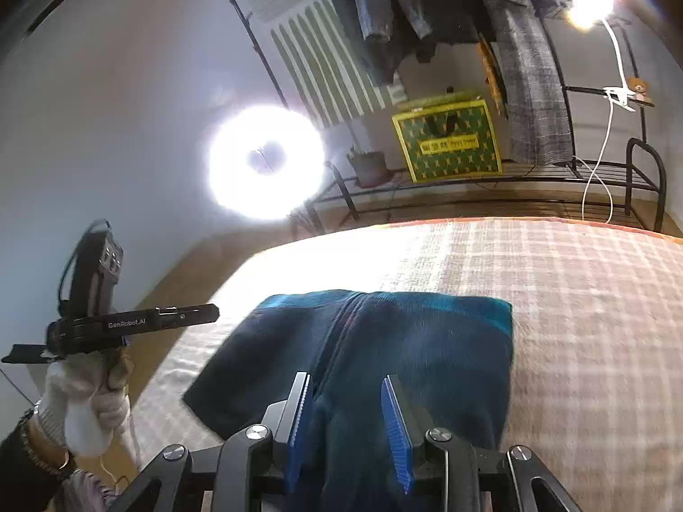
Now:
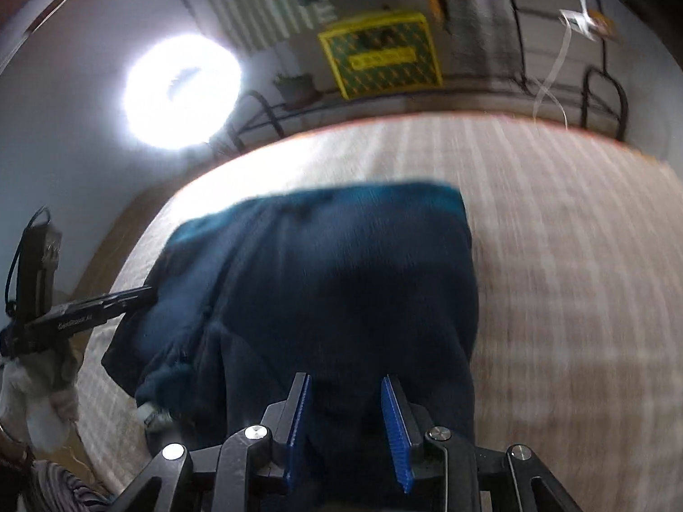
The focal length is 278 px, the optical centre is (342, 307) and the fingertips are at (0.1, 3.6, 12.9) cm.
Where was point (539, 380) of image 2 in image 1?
[551, 461]
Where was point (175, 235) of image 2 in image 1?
[267, 302]
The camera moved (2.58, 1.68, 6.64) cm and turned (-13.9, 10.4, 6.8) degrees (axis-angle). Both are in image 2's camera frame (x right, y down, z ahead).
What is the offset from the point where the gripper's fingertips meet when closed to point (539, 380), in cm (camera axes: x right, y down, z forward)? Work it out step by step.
Match in image 1: (551, 461)
Lens distortion: too large to triangulate
Depth: about 13.9 cm
Right of the camera: about 12.4 cm
Down from the camera: about 4.6 cm
From the fingertips = (right, down, depth) - fingertips = (12.4, 4.6, 13.9) - (0.1, 3.6, 12.9) = (12.3, 1.0, 1.0) cm
Between the fingers? no
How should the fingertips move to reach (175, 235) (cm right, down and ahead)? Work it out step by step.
Match in image 1: (267, 302)
Lens distortion: too large to triangulate
Depth: about 25.3 cm
Right of the camera: about -17.9 cm
Down from the camera: about -7.7 cm
From the fingertips = (right, down, depth) - fingertips = (-17.9, -7.7, 25.3) - (0.1, 3.6, 12.9) = (-18.0, -11.3, 12.4) cm
Between the fingers? no
